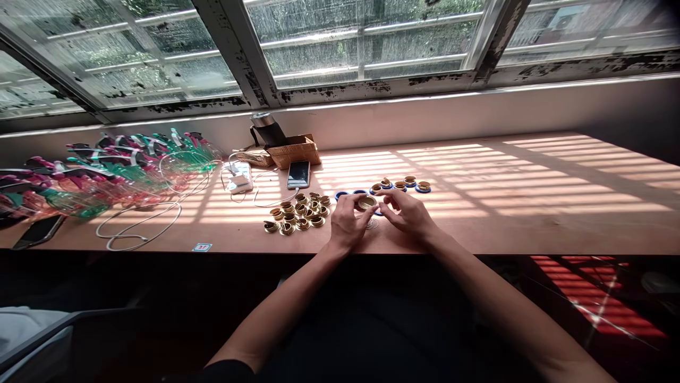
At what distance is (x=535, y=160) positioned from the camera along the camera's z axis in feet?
1.770

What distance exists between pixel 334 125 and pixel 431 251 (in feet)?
2.132

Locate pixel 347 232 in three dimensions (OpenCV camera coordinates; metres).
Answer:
(0.016, 0.106, 0.333)

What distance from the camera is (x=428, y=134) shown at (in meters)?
0.692

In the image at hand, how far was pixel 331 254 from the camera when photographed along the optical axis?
1.050 feet

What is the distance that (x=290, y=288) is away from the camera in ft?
0.965

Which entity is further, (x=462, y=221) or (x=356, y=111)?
(x=356, y=111)

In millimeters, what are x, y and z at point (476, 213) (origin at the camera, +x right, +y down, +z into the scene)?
(334, 68, 406)

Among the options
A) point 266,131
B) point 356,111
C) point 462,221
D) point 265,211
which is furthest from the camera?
point 356,111

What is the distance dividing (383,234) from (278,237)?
0.259 metres

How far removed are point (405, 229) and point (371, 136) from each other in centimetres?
55.7

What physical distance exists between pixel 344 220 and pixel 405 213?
0.118 metres

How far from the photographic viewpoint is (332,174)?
0.624 meters

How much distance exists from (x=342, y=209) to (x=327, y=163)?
15.73 inches

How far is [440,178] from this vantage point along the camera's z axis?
0.524 m

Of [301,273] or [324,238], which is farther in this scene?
[324,238]

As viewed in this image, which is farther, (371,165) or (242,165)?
(242,165)

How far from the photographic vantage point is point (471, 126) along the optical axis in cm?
65.9

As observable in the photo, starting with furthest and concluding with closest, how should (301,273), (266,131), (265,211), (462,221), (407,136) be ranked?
(407,136)
(266,131)
(265,211)
(462,221)
(301,273)

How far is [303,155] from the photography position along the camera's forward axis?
2.075ft

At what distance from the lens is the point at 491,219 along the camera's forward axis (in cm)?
38.9

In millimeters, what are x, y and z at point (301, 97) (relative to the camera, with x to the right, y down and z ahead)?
(-150, -493, 660)

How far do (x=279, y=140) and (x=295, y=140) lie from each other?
56 millimetres
